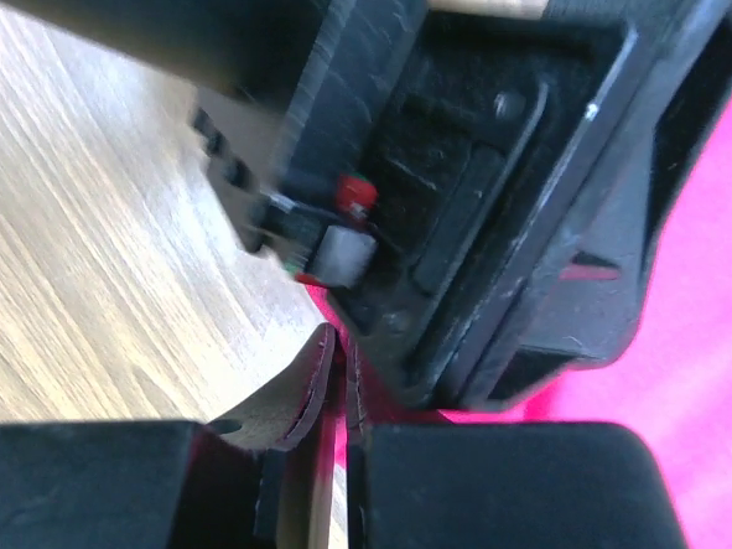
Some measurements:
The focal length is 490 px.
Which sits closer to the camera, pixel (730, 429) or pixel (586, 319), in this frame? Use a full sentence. Between pixel (730, 429) and pixel (586, 319), the one closer to the camera is pixel (586, 319).
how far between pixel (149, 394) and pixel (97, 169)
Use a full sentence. The real-world distance between pixel (149, 394) and pixel (97, 169) is approximately 9.5 cm.
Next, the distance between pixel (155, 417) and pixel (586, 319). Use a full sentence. distance from pixel (155, 417) to pixel (586, 319) is roughly 18.2 cm
